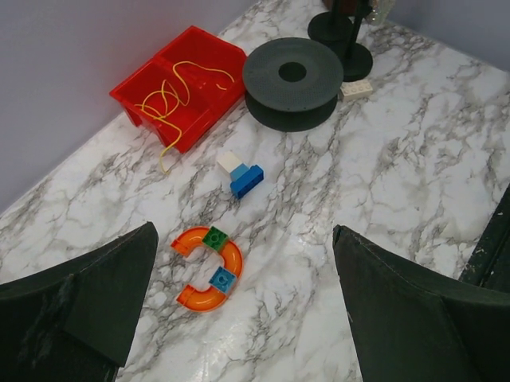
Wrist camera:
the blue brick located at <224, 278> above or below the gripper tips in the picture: below
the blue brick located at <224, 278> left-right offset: 45 millimetres to the left
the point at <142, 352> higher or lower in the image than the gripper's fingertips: lower
